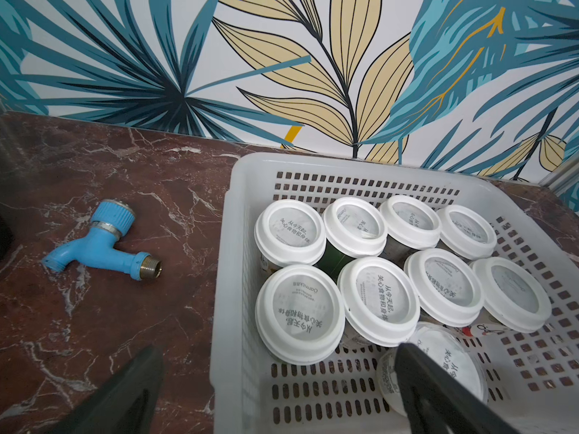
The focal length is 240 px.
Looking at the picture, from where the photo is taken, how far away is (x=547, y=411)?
0.243 metres

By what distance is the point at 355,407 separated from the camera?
0.226m

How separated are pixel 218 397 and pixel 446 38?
539mm

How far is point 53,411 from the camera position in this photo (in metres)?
0.180

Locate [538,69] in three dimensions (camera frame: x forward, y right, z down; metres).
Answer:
(0.457, 0.445, -0.249)

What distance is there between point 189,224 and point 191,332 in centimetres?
13.0

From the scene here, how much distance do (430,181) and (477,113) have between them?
0.308 meters

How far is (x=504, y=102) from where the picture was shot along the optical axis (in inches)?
19.46

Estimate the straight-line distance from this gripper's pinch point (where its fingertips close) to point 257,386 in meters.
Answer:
0.150

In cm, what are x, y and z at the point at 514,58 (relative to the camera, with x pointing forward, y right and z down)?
(43.9, 38.8, -25.7)

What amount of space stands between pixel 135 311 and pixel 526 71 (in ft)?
2.312

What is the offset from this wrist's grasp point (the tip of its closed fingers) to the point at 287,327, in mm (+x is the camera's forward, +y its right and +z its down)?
(84, 2, 26)

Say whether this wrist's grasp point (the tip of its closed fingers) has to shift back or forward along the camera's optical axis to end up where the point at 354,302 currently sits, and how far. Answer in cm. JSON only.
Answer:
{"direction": "forward", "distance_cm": 10.7}

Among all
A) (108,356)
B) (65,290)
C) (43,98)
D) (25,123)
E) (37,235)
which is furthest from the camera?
(43,98)

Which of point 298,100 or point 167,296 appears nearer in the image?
point 167,296

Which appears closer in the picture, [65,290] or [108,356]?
[108,356]

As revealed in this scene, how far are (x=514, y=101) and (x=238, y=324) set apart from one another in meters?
0.644

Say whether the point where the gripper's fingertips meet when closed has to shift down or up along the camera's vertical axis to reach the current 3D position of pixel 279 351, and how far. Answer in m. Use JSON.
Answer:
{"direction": "down", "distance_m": 0.040}

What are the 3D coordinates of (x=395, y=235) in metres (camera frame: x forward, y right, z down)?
(0.275, 0.116, 0.020)

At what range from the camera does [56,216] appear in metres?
0.278

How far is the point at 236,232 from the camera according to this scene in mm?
194

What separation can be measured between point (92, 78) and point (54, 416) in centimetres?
43.0

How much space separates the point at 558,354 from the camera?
0.253 m

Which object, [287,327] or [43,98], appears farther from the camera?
[43,98]

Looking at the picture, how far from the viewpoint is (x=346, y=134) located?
503mm

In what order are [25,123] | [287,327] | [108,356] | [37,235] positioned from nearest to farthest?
1. [287,327]
2. [108,356]
3. [37,235]
4. [25,123]

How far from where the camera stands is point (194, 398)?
206 mm
